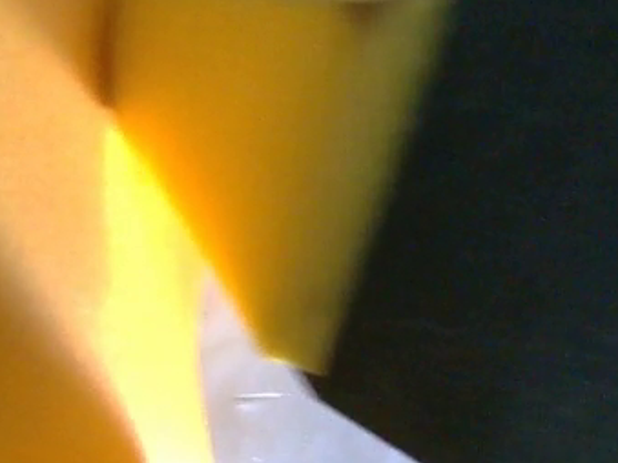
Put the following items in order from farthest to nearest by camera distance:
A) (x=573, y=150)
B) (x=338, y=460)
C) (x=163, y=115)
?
(x=338, y=460), (x=163, y=115), (x=573, y=150)

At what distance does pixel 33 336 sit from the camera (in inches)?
3.01

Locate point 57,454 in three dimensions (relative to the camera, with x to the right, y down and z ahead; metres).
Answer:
(-0.031, 0.027, 0.083)

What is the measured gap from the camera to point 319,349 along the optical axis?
0.209 ft

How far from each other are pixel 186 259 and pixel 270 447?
0.153 feet

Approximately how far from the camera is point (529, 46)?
0.048 m

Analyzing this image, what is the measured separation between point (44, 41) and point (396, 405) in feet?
0.161

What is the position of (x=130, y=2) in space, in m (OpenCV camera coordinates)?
(-0.018, -0.023, 0.073)

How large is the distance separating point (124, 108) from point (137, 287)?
2.4 cm

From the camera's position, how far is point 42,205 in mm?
74

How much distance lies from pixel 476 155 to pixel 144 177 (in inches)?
1.83

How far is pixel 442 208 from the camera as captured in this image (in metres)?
0.054

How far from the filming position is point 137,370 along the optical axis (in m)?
0.092

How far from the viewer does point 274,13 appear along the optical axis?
55 millimetres

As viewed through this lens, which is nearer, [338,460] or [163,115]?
[163,115]

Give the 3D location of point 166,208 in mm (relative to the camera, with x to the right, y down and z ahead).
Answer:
(-18, -3, 90)

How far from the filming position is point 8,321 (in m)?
0.073

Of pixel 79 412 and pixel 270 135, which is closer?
pixel 270 135

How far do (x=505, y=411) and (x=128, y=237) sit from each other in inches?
1.85

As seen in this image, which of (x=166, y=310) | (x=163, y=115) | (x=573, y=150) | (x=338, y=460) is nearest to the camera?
(x=573, y=150)

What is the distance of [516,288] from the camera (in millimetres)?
56

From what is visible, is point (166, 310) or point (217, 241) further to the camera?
point (166, 310)

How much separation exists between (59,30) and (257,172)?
2.8 cm
